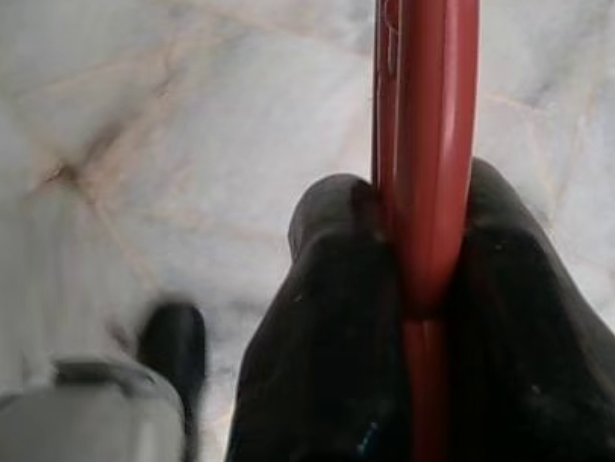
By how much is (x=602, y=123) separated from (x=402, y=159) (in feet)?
2.485

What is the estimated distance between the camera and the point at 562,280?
0.064 metres

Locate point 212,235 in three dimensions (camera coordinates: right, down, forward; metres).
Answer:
(-0.102, 0.005, 0.669)

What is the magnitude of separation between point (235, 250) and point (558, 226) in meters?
0.380

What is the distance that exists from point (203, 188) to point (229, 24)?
0.608 feet

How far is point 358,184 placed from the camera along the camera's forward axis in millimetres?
84

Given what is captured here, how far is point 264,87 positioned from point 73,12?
224 millimetres

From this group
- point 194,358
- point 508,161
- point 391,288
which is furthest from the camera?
point 508,161

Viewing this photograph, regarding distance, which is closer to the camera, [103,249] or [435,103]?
[435,103]

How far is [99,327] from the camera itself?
2.153ft

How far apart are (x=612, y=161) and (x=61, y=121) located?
63.8cm

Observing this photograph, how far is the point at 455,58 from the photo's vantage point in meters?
0.064

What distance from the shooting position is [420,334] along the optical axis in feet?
0.222

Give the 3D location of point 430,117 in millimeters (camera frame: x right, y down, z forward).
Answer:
(13, -12, 64)

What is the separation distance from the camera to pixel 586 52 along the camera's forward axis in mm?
729

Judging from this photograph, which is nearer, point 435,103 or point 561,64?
point 435,103

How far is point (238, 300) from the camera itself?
670 mm

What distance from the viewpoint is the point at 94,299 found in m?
0.656

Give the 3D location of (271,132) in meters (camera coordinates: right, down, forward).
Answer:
(-0.038, -0.108, 0.679)

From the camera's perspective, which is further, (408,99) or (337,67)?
(337,67)

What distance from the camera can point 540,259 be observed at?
0.213 feet

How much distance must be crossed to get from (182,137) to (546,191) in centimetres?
42.6

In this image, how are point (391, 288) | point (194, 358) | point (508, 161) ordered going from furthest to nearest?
point (508, 161) > point (194, 358) > point (391, 288)
